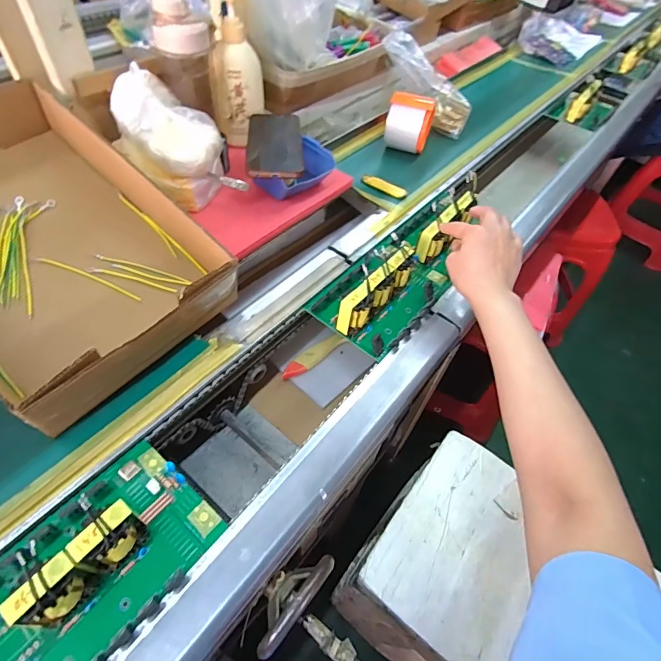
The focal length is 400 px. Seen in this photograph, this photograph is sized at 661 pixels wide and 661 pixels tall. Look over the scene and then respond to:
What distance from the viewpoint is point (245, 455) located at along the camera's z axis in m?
0.497

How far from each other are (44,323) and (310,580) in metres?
0.368

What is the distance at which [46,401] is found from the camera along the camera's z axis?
1.103ft

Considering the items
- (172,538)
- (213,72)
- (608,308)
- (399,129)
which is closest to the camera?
(172,538)

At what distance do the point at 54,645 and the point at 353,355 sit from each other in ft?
1.373

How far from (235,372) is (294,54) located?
57.0cm

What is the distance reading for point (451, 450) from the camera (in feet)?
2.192

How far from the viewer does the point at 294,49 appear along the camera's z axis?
0.683 m

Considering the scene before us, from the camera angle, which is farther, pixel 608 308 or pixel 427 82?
pixel 608 308

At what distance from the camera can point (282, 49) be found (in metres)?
0.679

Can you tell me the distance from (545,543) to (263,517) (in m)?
0.219

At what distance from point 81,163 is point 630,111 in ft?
3.836

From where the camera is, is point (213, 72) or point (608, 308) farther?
point (608, 308)

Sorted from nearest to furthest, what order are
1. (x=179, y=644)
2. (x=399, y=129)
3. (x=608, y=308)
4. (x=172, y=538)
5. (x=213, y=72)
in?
(x=179, y=644)
(x=172, y=538)
(x=213, y=72)
(x=399, y=129)
(x=608, y=308)

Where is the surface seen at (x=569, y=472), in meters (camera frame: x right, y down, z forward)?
(0.175, 0.104, 0.295)

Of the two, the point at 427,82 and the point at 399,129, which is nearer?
the point at 399,129

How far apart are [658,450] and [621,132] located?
89.9 centimetres

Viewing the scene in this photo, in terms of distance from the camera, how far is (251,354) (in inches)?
18.48

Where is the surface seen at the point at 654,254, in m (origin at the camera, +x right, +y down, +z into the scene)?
(1.529, -0.361, 1.901)

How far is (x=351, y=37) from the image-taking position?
0.820 meters

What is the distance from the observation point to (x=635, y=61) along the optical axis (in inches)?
45.86

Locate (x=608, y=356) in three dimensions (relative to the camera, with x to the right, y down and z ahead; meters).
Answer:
(1.120, 0.103, 1.621)

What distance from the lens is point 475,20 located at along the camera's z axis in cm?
118.7
